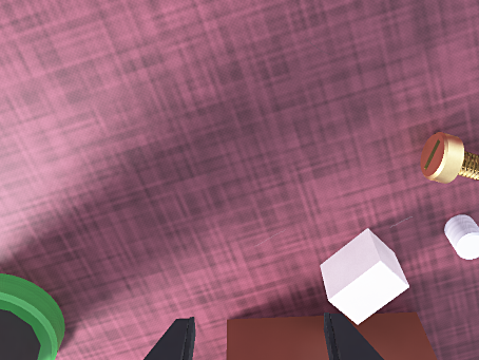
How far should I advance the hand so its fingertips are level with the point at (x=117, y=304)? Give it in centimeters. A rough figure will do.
The forward offset of the point at (x=117, y=304) from the gripper's fingertips along the gripper's pointing direction is 22 centimeters.

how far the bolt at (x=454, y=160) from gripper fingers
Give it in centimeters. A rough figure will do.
From the end effector fingertips to the bolt at (x=454, y=160) it is 23 centimeters.

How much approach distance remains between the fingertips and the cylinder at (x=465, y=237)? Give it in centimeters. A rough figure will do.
The remaining forward travel before the fingers are even with the cylinder at (x=465, y=237) is 20 centimeters.

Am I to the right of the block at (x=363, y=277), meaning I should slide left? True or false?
false

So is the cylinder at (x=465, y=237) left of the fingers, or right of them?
The lateral correction needed for the cylinder at (x=465, y=237) is to the right.

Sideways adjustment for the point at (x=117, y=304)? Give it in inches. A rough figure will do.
The side-to-side move that centers the gripper on the point at (x=117, y=304) is 4 inches left.

